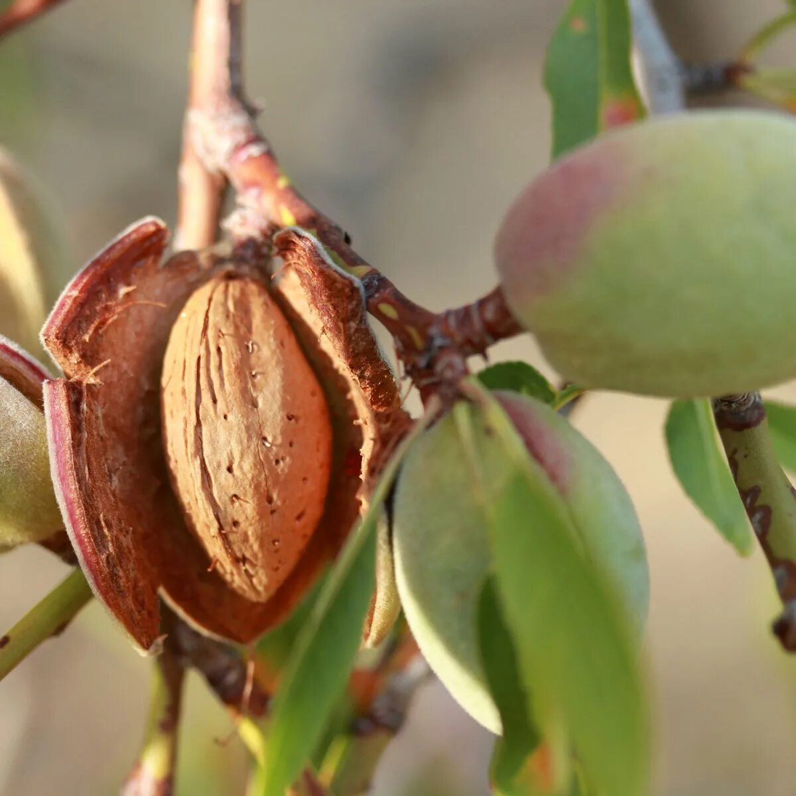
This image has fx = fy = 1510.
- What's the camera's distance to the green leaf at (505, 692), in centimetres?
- 12.6 centimetres.
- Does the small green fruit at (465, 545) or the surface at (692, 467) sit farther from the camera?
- The surface at (692, 467).
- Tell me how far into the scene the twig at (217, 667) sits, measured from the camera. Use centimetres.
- 17.5 centimetres.
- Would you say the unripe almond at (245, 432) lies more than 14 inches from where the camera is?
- Nope.
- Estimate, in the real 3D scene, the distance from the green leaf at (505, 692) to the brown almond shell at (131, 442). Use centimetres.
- 5.2 centimetres.
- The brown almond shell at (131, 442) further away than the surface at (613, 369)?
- Yep.
